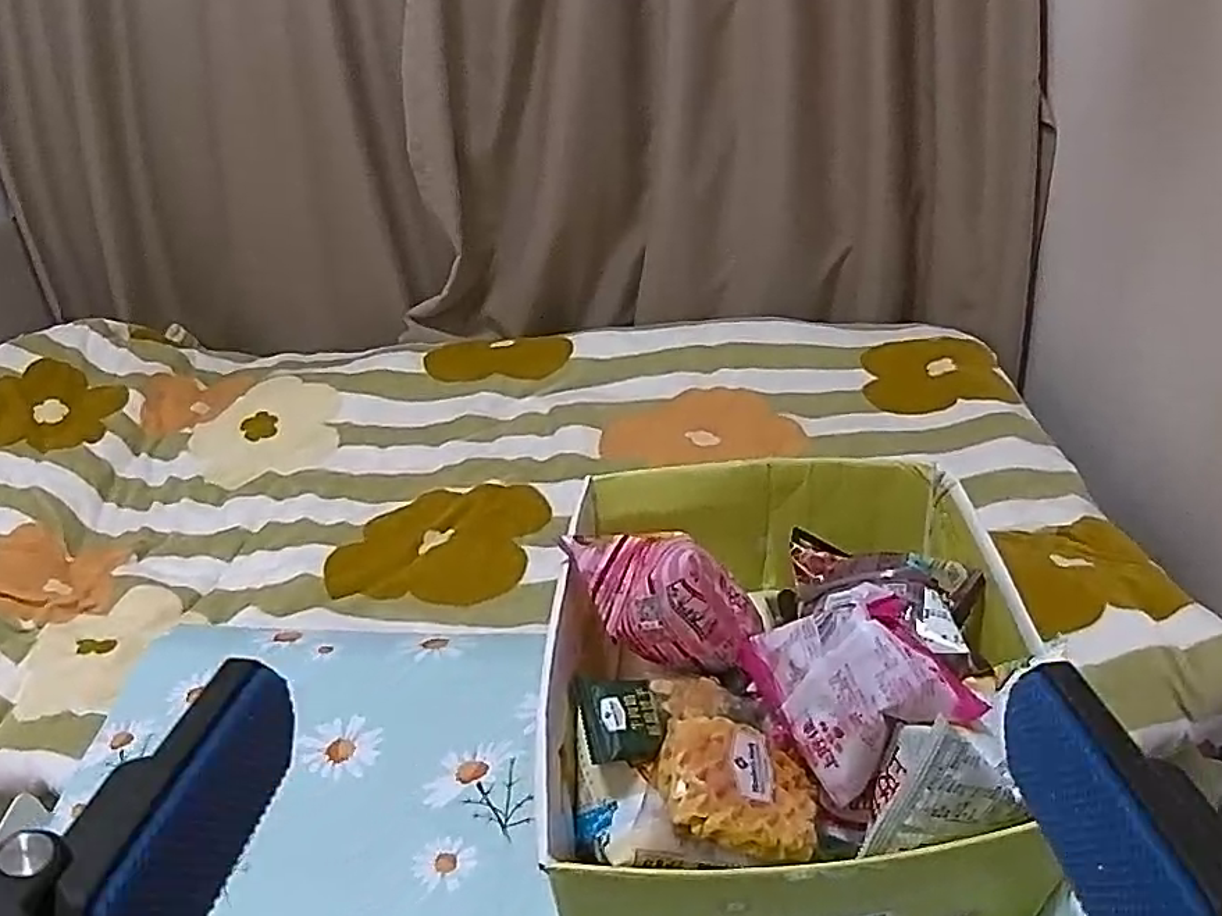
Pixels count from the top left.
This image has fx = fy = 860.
What is the longest dimension of the puffy purple snack bag seen at (x=666, y=598)? A rough figure will do.
105 mm
Quick one: depth of the puffy purple snack bag seen at (x=666, y=598)? A rough figure will do.
440 mm
